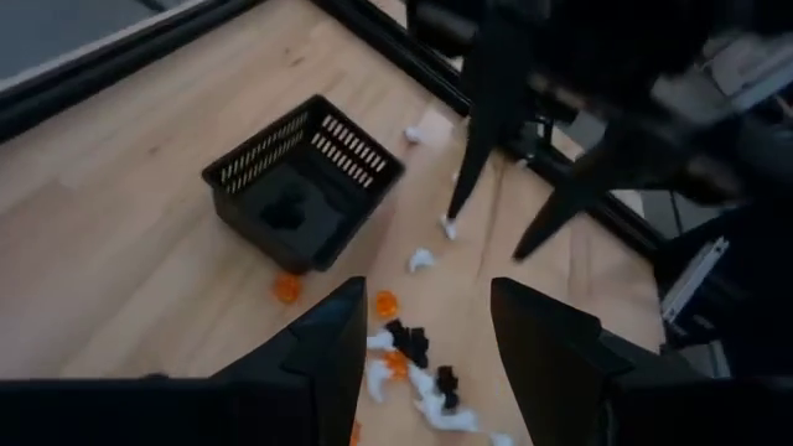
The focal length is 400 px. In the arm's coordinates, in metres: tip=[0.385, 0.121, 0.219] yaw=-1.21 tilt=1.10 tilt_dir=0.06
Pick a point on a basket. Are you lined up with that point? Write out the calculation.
Basket: at (301, 183)
Where the gripper would land, going straight down: (250, 437)
Offset right in the picture ~ -0.002 m
Offset up in the picture ~ 0.220 m
Picture right, in the arm's axes = (cos(yaw), sin(yaw)) = (cos(-1.21), sin(-1.21)) = (0.353, -0.936)
Picture up, in the arm's axes = (-sin(yaw), cos(yaw)) = (0.936, 0.353)
Move = offset right * picture right + offset up * picture up = -0.002 * (0.353, -0.936) + 0.220 * (0.936, 0.353) = (0.205, 0.080) m
Target = tip + move = (0.385, 0.121) + (0.205, 0.080) = (0.590, 0.201) m
Distance to move = sqrt(0.205**2 + 0.080**2) = 0.220 m
Lined up (within 0.02 m)? 0.220 >= 0.02, so no
